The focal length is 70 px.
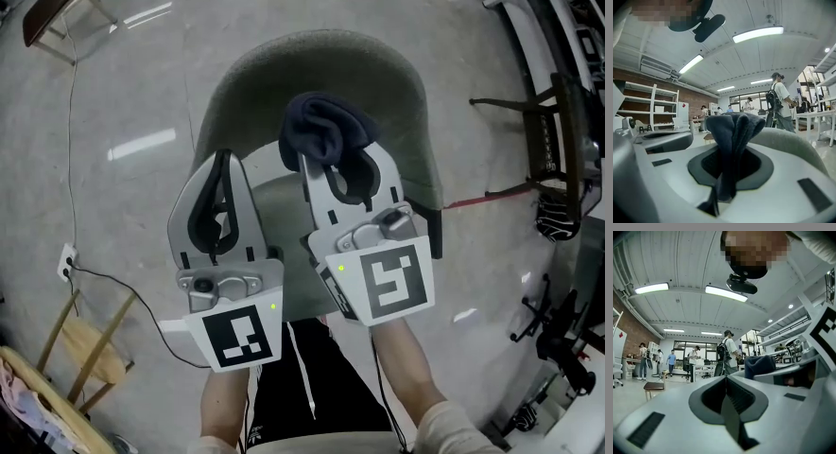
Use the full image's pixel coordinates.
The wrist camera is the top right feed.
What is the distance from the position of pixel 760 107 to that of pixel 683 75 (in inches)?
207.23

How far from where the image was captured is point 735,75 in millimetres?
3209

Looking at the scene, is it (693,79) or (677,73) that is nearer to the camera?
(677,73)

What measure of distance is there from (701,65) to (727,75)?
139.4cm

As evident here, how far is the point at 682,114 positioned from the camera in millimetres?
2763

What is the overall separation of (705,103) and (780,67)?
5.136 m

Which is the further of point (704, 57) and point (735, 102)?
point (735, 102)

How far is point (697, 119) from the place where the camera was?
3.763 m

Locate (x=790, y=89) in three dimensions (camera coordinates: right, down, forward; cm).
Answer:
(460.6, -152.5, 315.7)

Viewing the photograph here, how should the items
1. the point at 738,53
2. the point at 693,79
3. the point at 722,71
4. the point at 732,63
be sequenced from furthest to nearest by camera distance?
1. the point at 693,79
2. the point at 722,71
3. the point at 732,63
4. the point at 738,53

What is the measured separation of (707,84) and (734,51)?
2.798m

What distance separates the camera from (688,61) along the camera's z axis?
2.005 m

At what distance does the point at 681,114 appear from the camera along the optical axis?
2.727 metres

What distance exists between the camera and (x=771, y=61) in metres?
1.822

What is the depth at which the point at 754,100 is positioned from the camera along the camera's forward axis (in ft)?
15.415

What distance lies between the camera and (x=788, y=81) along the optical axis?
2.865 meters

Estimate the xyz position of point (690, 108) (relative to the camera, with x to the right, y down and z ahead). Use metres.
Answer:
(-2.070, -0.161, 3.773)

